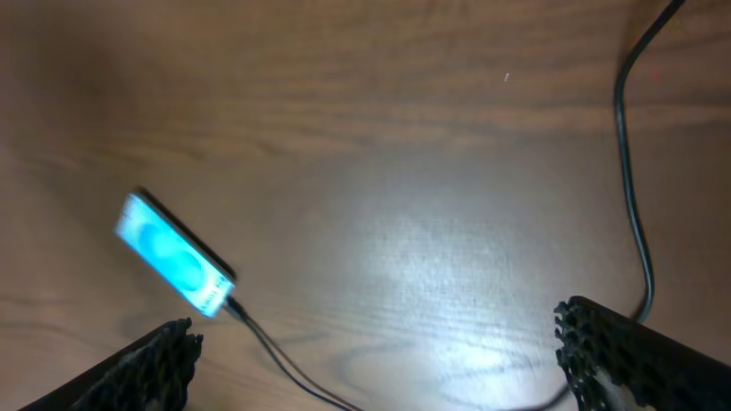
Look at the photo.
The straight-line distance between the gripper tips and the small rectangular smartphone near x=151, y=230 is 37.7 centimetres.
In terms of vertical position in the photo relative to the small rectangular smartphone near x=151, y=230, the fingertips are further down.
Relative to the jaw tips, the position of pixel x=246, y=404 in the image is lower.
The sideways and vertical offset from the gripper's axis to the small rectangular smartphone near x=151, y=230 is 22.8 centimetres to the left and 11.9 centimetres down.
